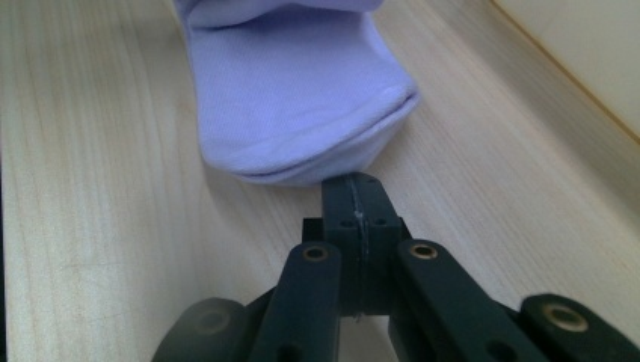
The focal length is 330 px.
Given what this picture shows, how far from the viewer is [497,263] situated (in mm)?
107

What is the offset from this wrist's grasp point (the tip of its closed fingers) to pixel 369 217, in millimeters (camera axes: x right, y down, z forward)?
(3, 2, -37)

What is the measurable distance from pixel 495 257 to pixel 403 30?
108 mm

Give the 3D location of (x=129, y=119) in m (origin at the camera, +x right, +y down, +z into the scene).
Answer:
(-0.079, -0.025, 0.135)

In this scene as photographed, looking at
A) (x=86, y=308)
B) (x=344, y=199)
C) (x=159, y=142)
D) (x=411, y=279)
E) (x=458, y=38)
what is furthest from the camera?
(x=458, y=38)

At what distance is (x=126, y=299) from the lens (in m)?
0.10

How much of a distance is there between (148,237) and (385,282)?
8.4 cm

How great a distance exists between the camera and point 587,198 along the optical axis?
11.5cm

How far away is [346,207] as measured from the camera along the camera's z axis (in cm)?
8.0

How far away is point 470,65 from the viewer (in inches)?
5.63

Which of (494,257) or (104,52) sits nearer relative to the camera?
(494,257)

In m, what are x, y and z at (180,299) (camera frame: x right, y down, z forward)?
(-0.045, 0.038, 0.105)

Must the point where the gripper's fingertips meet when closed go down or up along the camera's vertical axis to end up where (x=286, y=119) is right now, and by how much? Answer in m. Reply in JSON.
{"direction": "up", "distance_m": 0.025}

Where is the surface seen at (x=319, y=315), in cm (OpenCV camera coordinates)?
(0.0, 2.2, 5.2)

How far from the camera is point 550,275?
0.10 metres

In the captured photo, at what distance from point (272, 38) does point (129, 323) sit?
0.11 meters

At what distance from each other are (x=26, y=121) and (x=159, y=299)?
0.10 m

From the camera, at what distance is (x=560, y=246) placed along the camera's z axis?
108mm

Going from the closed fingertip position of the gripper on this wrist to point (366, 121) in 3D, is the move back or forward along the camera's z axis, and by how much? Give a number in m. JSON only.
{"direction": "back", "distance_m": 0.024}

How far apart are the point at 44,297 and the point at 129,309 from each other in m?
0.03

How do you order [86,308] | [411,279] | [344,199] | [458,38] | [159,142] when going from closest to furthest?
[411,279] < [344,199] < [86,308] < [159,142] < [458,38]

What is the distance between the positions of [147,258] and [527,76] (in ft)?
0.55

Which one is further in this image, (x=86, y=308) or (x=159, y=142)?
(x=159, y=142)

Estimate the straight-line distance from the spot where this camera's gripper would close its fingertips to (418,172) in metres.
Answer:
0.03

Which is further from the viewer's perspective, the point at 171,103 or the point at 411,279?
the point at 171,103

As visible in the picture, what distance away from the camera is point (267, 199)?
11.9 centimetres

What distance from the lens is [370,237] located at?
0.07m
